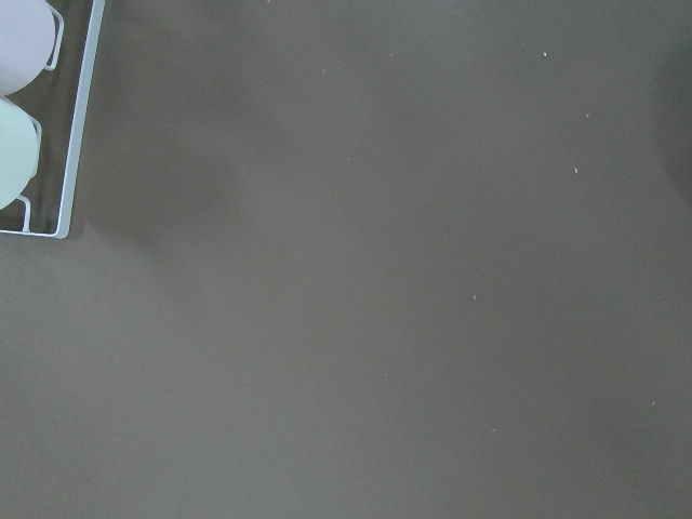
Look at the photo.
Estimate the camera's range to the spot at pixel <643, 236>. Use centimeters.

39.0 centimeters

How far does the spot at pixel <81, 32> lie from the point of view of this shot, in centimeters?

39.4 centimeters

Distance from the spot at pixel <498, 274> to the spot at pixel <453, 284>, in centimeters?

3.6 centimeters

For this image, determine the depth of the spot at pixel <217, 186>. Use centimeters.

38.8 centimeters

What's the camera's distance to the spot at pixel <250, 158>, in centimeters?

39.0 centimeters

